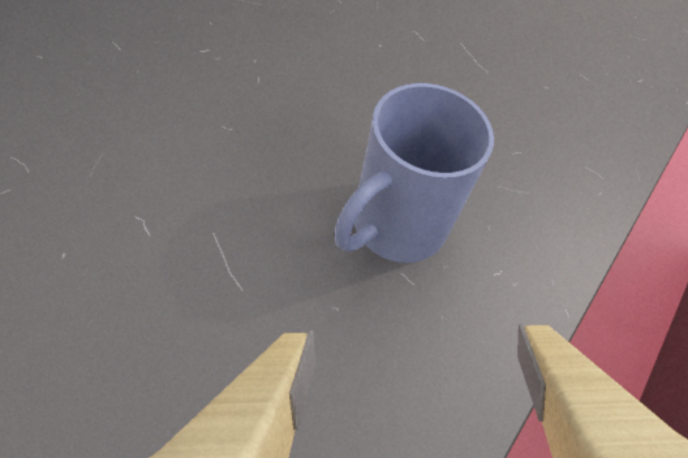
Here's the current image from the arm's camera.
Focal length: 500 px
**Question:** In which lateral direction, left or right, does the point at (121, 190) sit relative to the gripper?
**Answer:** Left

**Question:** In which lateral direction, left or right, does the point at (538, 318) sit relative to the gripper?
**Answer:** Right

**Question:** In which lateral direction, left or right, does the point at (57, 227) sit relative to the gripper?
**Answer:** Left

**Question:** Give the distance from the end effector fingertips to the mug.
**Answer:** About 7.4 in

